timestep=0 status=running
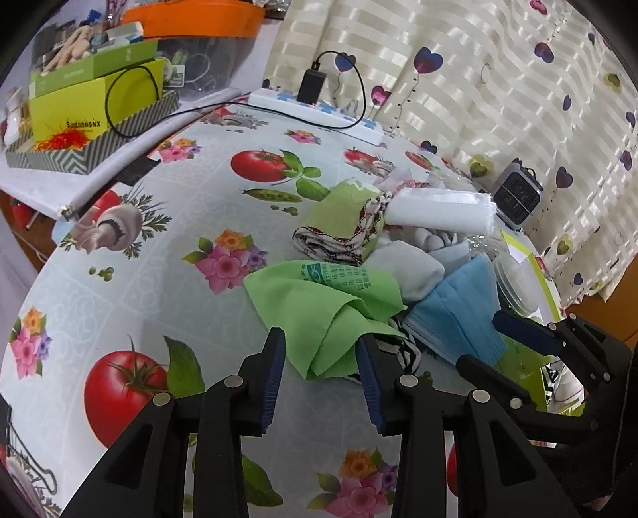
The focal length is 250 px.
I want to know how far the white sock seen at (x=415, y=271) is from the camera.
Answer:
16.1 cm
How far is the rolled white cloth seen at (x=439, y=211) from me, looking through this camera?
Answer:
18.7 cm
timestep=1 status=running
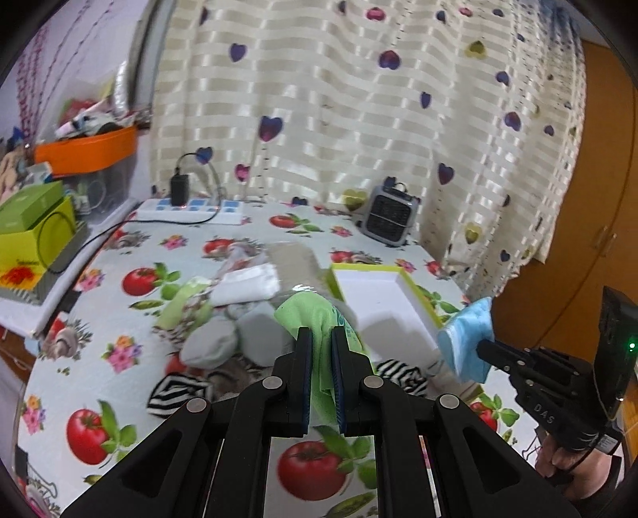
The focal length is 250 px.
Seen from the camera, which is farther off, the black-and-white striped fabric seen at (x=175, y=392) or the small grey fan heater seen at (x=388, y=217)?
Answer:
The small grey fan heater
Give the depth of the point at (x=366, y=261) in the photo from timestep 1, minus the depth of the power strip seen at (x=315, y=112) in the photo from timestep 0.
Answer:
14.1 cm
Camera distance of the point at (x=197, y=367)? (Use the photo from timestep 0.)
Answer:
12.0 cm
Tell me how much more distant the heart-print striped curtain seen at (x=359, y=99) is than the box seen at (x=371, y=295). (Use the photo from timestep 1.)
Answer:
9.2 cm
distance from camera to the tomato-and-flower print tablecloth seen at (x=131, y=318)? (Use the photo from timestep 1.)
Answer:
26.1 cm
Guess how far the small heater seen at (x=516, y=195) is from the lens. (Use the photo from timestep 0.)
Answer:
39.9 cm
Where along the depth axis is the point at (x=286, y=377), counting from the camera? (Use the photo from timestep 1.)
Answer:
8.5 cm
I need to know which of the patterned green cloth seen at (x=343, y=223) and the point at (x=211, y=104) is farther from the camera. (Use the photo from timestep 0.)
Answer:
The point at (x=211, y=104)
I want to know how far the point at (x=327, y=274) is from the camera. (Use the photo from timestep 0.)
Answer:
15.2 cm
